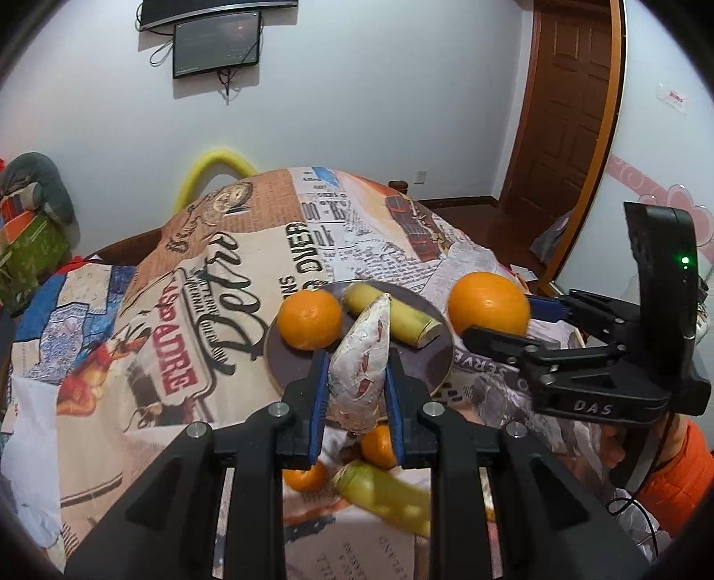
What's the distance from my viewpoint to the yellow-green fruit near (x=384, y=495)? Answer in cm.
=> 14.9 centimetres
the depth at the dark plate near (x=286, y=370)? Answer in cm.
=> 24.6 centimetres
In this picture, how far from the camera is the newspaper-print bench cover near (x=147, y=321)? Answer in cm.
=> 28.9 centimetres
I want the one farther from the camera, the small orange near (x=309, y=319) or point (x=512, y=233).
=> point (x=512, y=233)
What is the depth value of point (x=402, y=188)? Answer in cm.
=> 93.1 centimetres
